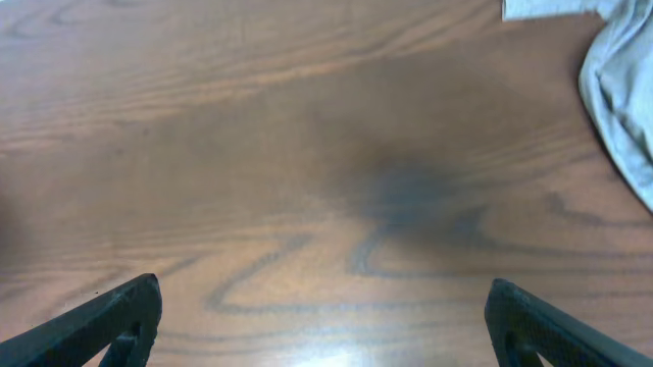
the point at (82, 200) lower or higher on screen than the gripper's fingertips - higher
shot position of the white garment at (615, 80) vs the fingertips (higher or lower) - higher
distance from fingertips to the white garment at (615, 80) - 32.9 cm
